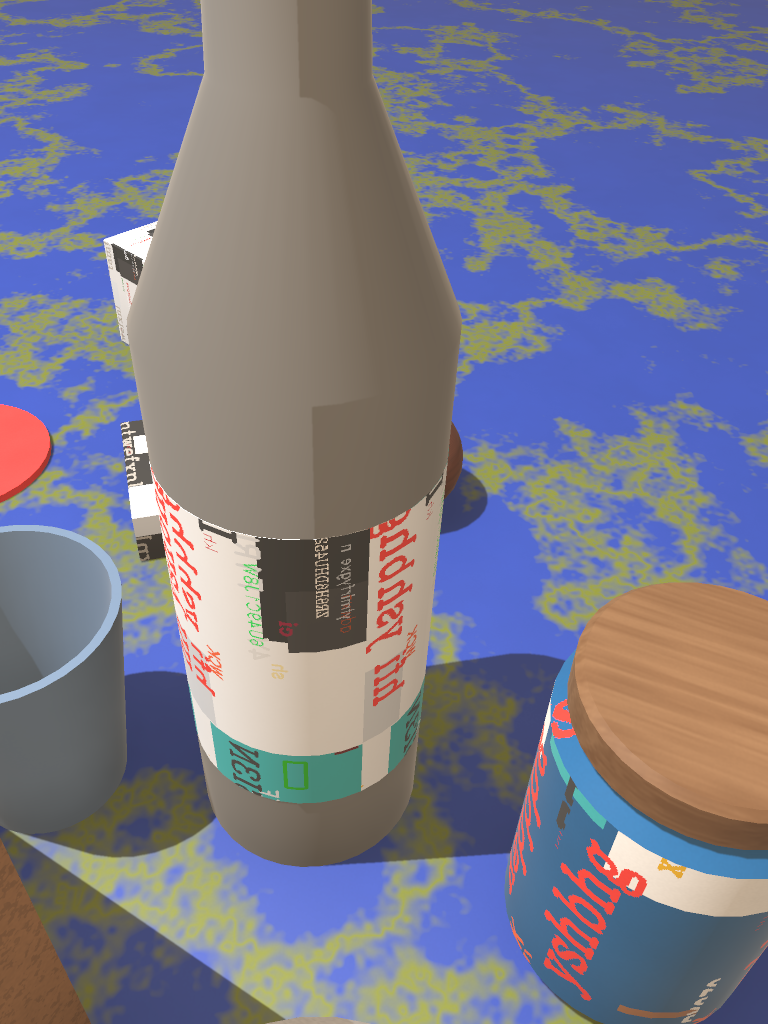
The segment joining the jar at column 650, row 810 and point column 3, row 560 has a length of 21.7 cm.
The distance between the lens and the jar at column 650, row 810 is 19.6 cm.
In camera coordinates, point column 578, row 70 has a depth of 104.9 cm.
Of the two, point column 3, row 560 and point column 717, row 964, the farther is point column 3, row 560.
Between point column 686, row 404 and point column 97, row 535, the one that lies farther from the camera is point column 686, row 404.
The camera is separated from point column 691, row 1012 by 24.8 cm.
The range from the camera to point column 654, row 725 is 20.0 cm.
